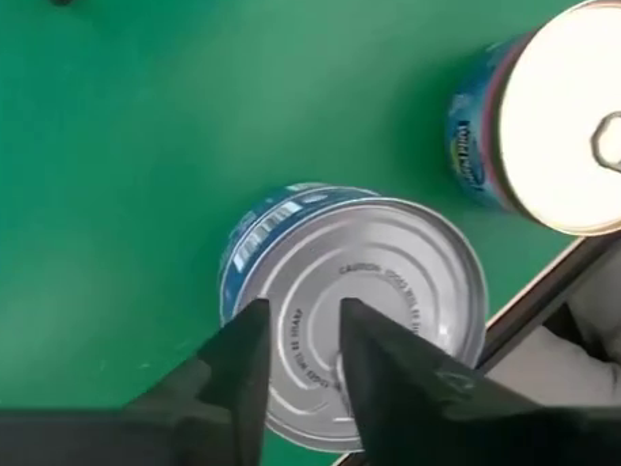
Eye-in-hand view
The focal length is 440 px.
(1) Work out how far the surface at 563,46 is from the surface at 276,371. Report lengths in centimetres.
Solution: About 14.3 centimetres, straight-line.
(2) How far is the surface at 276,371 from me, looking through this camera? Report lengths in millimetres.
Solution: The camera is 121 millimetres from the surface at 276,371.
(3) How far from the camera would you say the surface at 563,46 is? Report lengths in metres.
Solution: It's roughly 0.158 metres from the lens.
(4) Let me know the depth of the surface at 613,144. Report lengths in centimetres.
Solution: Somewhere near 17.0 centimetres.
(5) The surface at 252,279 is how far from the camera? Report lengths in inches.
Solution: Roughly 4.7 inches from the viewpoint.
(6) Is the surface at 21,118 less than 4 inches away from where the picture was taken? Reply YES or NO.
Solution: NO
